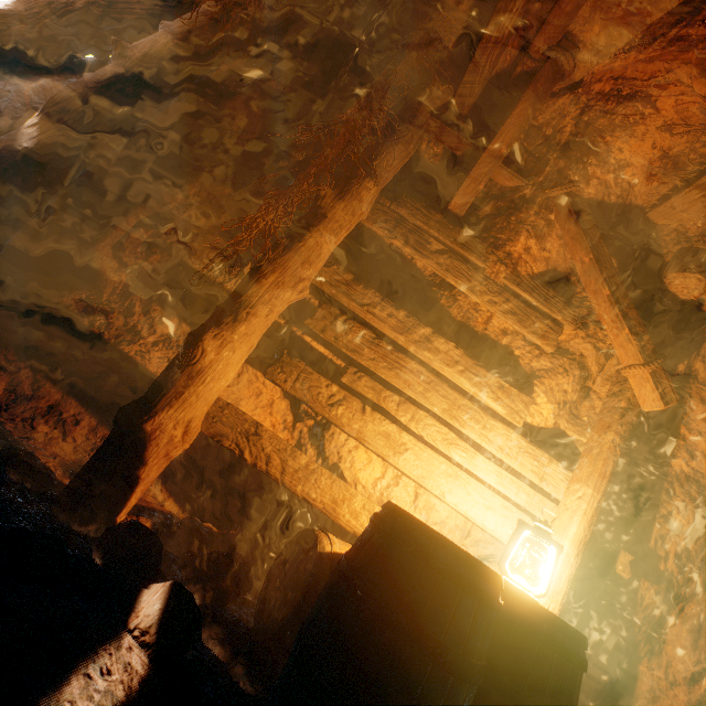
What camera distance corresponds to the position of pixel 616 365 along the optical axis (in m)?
2.87

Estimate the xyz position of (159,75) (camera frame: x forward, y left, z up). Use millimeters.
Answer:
(2805, 1538, 2204)

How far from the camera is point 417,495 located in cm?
285

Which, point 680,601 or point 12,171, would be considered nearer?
point 12,171

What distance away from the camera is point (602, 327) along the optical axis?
2.93 meters

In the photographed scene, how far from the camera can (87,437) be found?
8.59 ft

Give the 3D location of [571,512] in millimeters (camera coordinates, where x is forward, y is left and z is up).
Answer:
(2385, -1479, -1077)

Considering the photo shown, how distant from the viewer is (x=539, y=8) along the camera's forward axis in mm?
2480

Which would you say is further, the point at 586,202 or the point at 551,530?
the point at 586,202

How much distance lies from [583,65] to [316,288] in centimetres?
257

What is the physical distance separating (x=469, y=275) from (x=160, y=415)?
8.22 ft

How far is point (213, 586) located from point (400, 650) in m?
1.24

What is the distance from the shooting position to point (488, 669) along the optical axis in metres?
1.49

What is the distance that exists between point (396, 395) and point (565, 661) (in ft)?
5.31

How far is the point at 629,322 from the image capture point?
261 cm

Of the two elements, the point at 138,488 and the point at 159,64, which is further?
the point at 159,64

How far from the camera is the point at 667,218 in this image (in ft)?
9.45

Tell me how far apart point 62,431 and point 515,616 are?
307 cm

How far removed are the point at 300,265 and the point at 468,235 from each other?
157 centimetres

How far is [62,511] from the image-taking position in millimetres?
1832

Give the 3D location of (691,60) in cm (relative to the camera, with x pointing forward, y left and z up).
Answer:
(219, -210, 182)

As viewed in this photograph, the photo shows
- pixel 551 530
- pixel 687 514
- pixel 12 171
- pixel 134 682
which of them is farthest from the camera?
pixel 687 514

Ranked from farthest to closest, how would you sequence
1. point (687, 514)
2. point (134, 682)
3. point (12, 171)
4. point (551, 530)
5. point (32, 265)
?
point (687, 514) → point (32, 265) → point (12, 171) → point (551, 530) → point (134, 682)
